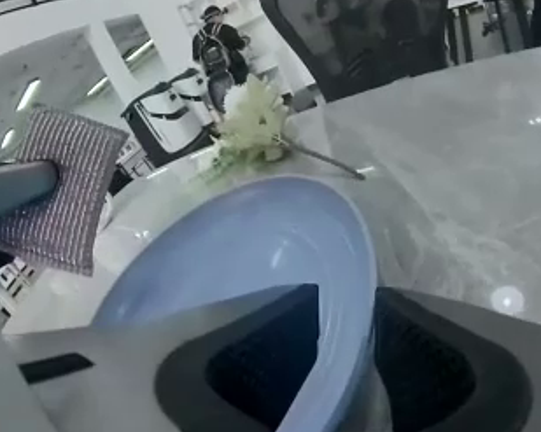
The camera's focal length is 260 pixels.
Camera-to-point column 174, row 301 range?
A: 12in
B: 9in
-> B
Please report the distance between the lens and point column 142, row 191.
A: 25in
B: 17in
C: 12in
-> A
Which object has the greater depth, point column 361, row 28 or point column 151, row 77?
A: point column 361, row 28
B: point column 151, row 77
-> B
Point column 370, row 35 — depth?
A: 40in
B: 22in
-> B
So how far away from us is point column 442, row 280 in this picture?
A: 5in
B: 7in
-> A
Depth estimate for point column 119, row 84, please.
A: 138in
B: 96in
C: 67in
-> A
